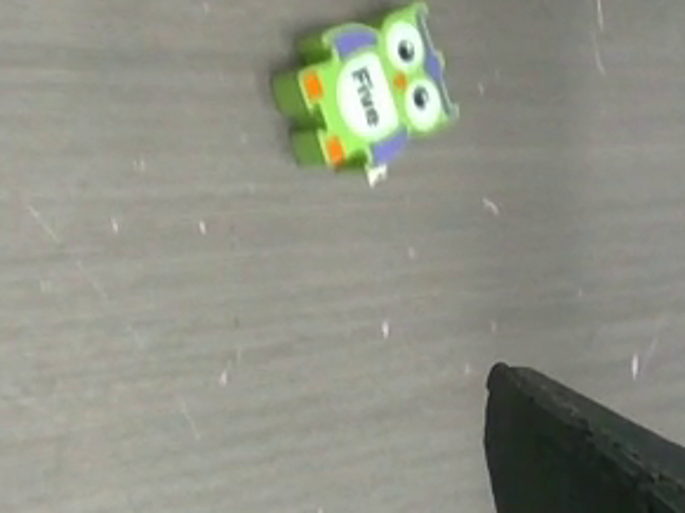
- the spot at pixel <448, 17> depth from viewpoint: 43.6 cm
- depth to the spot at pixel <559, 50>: 47.7 cm
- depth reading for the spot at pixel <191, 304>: 36.4 cm
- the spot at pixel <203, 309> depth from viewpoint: 36.7 cm
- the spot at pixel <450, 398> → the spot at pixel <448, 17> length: 16.1 cm
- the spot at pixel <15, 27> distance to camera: 32.0 cm
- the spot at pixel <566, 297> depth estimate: 48.5 cm
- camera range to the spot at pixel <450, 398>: 44.4 cm
